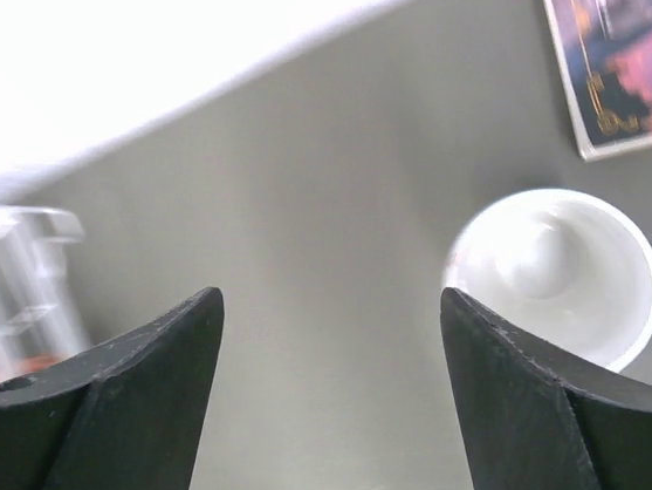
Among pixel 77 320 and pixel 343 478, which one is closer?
pixel 343 478

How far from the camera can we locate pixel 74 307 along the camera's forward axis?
438 mm

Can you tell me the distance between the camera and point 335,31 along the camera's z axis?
31.7cm

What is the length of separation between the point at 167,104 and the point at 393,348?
25.7 centimetres

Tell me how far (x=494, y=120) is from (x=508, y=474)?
236mm

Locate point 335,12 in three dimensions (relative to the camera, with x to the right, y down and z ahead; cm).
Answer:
(0.6, -15.4, 29.9)

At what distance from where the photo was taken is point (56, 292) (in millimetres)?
416

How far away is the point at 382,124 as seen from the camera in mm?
309

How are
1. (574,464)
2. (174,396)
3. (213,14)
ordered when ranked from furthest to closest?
(213,14), (174,396), (574,464)

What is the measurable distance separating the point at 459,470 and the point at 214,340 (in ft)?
0.787

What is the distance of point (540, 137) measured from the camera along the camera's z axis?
0.890ft

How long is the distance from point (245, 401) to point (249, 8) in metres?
0.285

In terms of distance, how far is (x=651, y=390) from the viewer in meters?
0.071

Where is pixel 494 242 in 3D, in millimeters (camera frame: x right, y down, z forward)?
(107, -2, 286)

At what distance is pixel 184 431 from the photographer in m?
0.113

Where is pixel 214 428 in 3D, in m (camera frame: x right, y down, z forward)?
(-0.092, 0.152, 0.385)

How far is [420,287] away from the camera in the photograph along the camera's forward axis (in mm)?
307

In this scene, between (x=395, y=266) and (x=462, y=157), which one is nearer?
(x=462, y=157)

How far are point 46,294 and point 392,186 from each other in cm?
32.2

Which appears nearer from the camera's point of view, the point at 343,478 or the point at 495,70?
the point at 495,70

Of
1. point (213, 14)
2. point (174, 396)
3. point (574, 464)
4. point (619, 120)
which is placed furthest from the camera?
point (213, 14)

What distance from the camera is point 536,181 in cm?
27.4

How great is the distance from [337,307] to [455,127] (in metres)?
0.148
